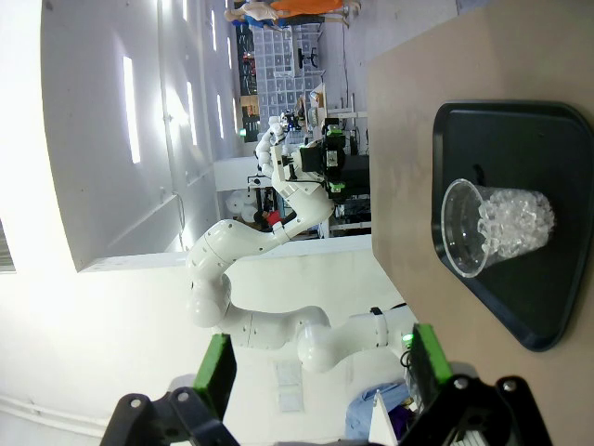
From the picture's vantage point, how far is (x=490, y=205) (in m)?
0.28

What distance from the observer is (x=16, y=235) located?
1.34 meters

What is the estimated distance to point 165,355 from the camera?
1405 mm

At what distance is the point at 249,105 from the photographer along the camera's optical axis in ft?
16.52

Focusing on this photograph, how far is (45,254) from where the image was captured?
1364 millimetres

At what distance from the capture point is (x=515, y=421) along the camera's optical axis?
0.07 metres

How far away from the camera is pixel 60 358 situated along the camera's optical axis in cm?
140.3

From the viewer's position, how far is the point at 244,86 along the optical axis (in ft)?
16.31

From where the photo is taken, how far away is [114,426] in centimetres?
8.3

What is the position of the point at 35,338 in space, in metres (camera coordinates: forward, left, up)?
(1.378, 1.363, -0.560)
